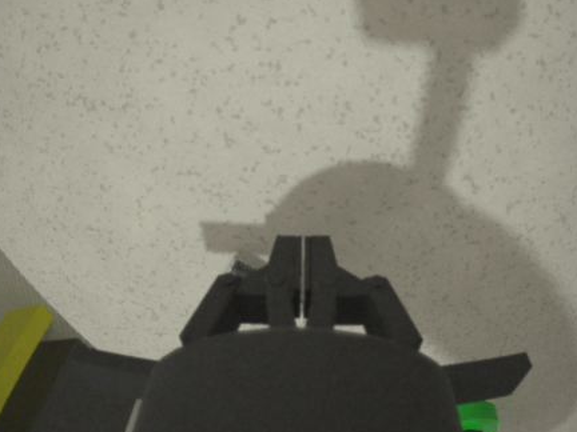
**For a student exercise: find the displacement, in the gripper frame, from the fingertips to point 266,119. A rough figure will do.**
left: 1 cm / up: 5 cm / forward: 2 cm

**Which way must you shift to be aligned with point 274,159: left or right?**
left

